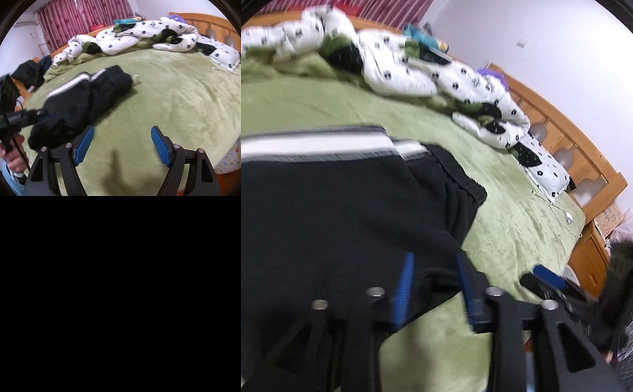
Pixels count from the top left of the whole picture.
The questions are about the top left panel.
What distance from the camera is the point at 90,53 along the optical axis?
0.659 metres

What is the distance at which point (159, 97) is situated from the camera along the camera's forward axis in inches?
8.78

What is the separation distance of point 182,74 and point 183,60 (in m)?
0.158

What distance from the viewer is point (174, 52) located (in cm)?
44.0

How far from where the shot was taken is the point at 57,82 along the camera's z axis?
1.921 feet

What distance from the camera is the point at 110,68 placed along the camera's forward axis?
29.8 cm

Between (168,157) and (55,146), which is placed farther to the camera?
(55,146)

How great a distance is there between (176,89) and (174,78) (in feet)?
0.189

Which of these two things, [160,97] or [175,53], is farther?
[175,53]

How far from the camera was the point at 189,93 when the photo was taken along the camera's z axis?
20.2 centimetres

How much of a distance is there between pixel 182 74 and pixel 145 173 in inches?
12.48

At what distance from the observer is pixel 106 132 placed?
19.5 centimetres

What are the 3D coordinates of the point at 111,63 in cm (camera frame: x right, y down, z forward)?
(-6.4, -22.3, 49.7)

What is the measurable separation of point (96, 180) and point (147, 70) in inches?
14.77

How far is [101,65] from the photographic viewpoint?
20.36 inches

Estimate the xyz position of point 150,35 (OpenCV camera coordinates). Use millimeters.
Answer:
(194, -465, 495)

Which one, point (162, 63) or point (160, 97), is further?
point (162, 63)

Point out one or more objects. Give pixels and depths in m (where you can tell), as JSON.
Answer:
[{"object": "white patterned quilt", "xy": [135, 36], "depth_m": 0.542}, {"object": "black pants", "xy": [84, 96]}, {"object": "green bed cover", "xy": [173, 96], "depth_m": 0.210}]
